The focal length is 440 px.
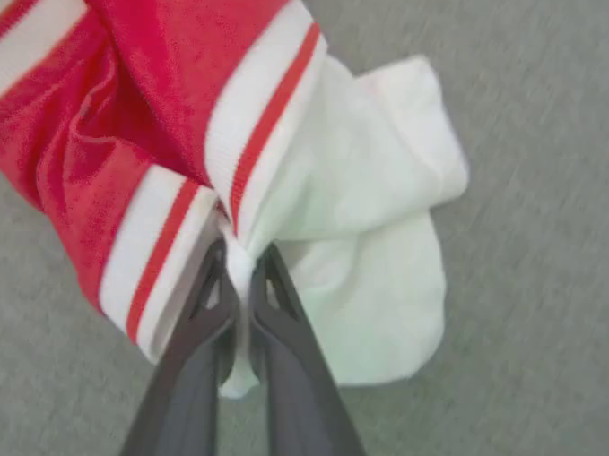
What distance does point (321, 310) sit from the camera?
0.118 metres

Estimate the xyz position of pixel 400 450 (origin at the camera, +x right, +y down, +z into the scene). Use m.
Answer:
(0.028, 0.066, 0.140)

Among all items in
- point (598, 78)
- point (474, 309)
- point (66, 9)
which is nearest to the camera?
point (66, 9)

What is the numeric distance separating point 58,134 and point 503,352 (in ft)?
0.478

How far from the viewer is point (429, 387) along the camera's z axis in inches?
5.63

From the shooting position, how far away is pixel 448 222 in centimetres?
14.7

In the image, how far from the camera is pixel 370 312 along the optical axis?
125mm

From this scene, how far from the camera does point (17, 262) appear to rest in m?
0.115

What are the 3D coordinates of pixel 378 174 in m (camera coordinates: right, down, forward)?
(0.019, -0.014, 0.118)

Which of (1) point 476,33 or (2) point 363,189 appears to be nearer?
(2) point 363,189

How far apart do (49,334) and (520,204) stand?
0.495ft

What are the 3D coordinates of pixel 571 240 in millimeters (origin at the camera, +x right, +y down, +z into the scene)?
(88, 4, 160)

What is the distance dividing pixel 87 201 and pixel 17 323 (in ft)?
0.148

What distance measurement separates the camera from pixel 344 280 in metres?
0.119

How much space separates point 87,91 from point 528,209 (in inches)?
5.58

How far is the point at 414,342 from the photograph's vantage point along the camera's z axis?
0.429 ft

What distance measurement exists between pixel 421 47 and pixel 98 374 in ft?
0.470

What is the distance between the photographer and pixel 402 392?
5.54 inches

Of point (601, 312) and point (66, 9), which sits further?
point (601, 312)

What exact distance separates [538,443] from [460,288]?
54 millimetres

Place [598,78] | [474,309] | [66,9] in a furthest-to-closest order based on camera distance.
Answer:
[598,78] → [474,309] → [66,9]

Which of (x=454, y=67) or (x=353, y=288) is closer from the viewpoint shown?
(x=353, y=288)

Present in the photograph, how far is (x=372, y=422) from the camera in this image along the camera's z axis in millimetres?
138
